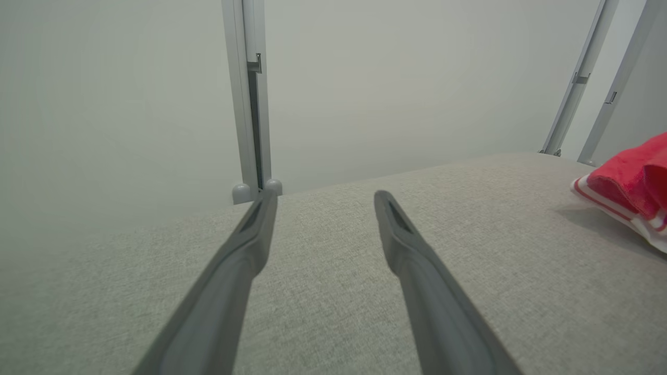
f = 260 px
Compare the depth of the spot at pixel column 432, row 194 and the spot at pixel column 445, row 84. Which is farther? the spot at pixel column 445, row 84
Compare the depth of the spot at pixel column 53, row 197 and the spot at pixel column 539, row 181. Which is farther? the spot at pixel column 53, row 197
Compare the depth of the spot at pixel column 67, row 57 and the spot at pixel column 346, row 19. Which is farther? the spot at pixel column 346, row 19
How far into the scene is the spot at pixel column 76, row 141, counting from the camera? 40.7 cm
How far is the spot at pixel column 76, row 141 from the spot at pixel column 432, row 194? 56.0 cm
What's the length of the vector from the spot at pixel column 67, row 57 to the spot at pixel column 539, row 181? 70.8 cm
